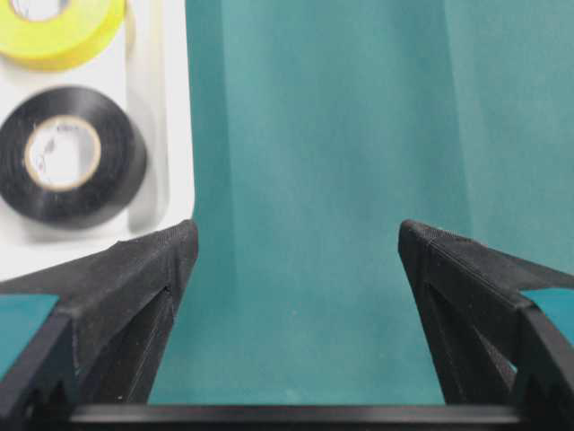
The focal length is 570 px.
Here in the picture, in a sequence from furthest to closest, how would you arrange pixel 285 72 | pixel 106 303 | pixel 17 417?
pixel 285 72, pixel 106 303, pixel 17 417

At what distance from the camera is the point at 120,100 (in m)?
0.296

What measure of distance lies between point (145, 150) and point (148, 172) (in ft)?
0.038

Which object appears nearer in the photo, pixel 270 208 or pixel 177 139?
pixel 177 139

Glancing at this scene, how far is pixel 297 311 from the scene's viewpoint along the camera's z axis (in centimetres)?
26.8

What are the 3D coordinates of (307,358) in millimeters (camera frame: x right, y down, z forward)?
(13, 68, 263)

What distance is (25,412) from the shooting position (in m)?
0.083

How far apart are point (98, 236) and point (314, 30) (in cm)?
15.4

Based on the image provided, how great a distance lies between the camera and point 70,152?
0.287 m

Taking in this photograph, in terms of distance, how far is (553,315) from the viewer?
9.0cm

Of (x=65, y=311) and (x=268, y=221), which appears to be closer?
(x=65, y=311)

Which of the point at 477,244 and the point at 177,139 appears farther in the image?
the point at 177,139

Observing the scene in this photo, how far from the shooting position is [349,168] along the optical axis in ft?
0.929

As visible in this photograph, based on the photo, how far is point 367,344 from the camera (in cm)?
26.3

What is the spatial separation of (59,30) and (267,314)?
0.175 meters

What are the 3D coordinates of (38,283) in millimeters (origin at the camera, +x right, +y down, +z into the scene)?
(-46, 14, 109)

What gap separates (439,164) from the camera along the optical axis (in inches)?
11.07

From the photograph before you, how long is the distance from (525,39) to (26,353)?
0.939ft

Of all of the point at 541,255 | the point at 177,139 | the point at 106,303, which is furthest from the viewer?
the point at 541,255

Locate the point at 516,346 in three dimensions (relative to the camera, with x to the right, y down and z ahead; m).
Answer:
(0.038, 0.021, 0.090)

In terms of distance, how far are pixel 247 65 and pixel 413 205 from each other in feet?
0.368

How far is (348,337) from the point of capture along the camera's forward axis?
265mm

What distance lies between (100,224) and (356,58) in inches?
6.06
